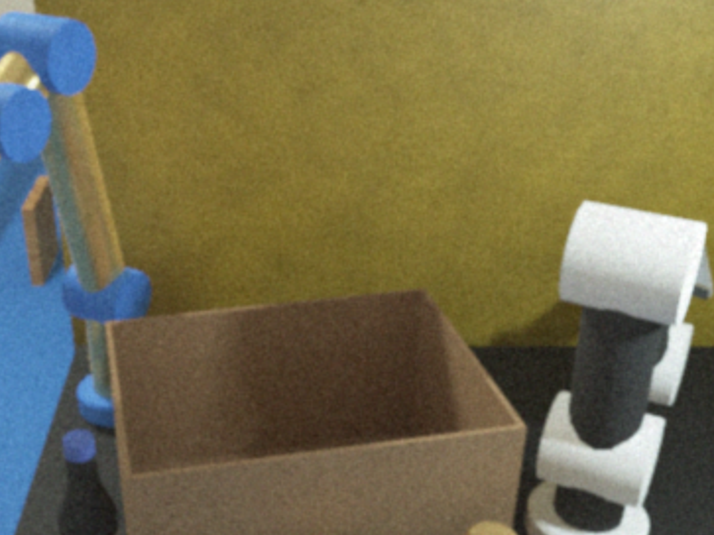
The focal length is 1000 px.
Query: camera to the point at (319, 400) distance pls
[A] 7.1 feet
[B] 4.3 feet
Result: [B] 4.3 feet
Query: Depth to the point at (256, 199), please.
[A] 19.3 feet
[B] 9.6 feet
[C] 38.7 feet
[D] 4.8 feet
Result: [D] 4.8 feet
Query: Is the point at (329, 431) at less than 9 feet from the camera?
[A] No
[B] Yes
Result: [B] Yes
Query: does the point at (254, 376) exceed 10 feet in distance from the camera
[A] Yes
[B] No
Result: [B] No
